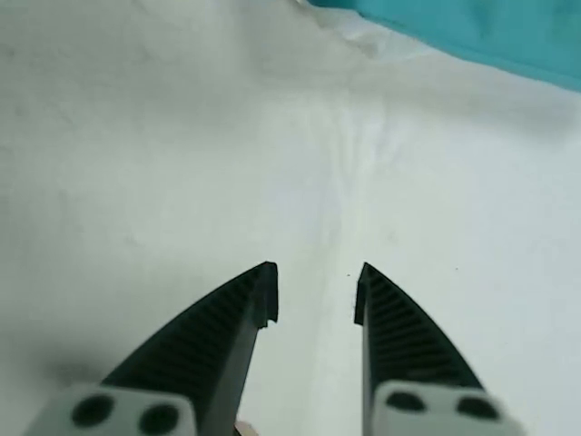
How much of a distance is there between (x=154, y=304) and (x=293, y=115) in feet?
0.409

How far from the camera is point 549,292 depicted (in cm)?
21.6

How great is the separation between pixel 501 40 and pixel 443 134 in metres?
0.058

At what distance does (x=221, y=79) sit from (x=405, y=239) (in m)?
0.116

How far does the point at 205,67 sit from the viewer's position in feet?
0.583

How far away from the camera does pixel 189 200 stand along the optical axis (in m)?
0.199

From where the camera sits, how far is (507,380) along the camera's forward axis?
237 mm

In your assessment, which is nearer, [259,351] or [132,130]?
[132,130]

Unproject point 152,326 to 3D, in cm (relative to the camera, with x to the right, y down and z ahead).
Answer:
(-8.2, 5.9, 22.6)

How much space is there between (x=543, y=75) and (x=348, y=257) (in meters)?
0.114

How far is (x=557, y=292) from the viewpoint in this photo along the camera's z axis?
0.216 metres

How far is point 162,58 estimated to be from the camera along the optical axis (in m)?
0.177

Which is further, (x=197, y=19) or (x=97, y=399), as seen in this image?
(x=197, y=19)

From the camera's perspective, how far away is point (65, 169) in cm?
19.4

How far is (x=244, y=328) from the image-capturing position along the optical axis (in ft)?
0.355

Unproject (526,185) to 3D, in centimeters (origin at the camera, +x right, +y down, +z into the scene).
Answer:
(10.7, -1.5, 19.5)

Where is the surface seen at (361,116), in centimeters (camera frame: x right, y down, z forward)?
(2.8, -4.6, 18.5)

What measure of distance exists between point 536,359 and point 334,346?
11.5cm

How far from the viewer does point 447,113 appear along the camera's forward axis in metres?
0.184

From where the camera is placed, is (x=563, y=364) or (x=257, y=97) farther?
(x=563, y=364)

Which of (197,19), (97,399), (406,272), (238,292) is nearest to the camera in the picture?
(97,399)

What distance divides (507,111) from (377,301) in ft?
0.399

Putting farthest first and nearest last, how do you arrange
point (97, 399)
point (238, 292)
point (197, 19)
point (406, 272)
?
point (406, 272), point (197, 19), point (238, 292), point (97, 399)
